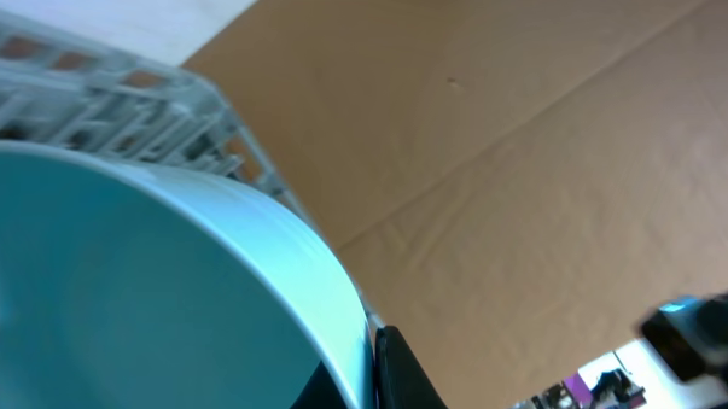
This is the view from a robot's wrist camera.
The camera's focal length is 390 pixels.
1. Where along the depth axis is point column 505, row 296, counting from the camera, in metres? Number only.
0.652
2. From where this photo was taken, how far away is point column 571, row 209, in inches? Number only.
24.4
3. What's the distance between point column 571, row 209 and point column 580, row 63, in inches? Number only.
8.9
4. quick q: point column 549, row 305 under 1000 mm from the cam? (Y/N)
Y.
